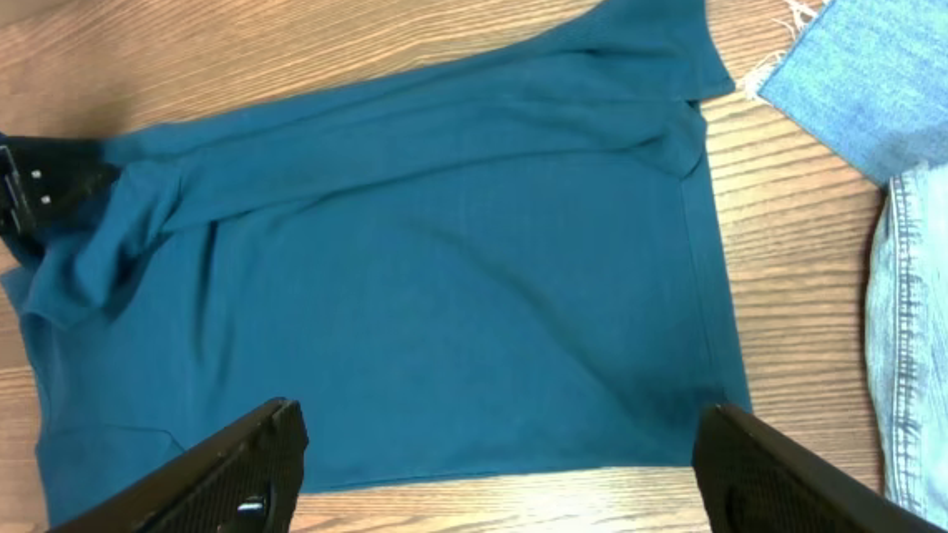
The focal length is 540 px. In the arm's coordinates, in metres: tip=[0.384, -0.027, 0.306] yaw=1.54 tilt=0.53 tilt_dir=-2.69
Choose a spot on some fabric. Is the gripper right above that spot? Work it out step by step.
Fabric: pixel (904, 75)
Where the gripper would land: (611, 292)
Gap right in the picture ~ 0.188 m
Gap up in the picture ~ 0.145 m
Picture right, in the arm's axes = (cos(yaw), sin(yaw)) = (cos(1.54), sin(1.54)) = (0.031, 1.000)
Picture up, in the arm's axes = (-sin(yaw), cos(yaw)) = (-1.000, 0.031)
Move = gap right * picture right + gap up * picture up = 0.188 * (0.031, 1.000) + 0.145 * (-1.000, 0.031) = (-0.139, 0.192) m
Target = tip + move = (0.384, -0.027) + (-0.139, 0.192) = (0.245, 0.165) m
Distance to move = sqrt((-0.139)**2 + 0.192**2) = 0.237 m
Lined up (within 0.02 m)? 0.237 >= 0.02, so no
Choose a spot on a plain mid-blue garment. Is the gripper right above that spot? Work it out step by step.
Plain mid-blue garment: pixel (405, 249)
Where the gripper would land: (611, 292)
Gap right in the picture ~ -0.168 m
Gap up in the picture ~ 0.030 m
Picture right, in the arm's axes = (cos(yaw), sin(yaw)) = (cos(1.54), sin(1.54)) = (0.031, 1.000)
Picture up, in the arm's axes = (-sin(yaw), cos(yaw)) = (-1.000, 0.031)
Move = gap right * picture right + gap up * picture up = -0.168 * (0.031, 1.000) + 0.030 * (-1.000, 0.031) = (-0.035, -0.167) m
Target = tip + move = (0.384, -0.027) + (-0.035, -0.167) = (0.349, -0.194) m
Distance to move = sqrt((-0.035)**2 + (-0.167)**2) = 0.171 m
Lined up (within 0.02 m)? 0.171 >= 0.02, so no
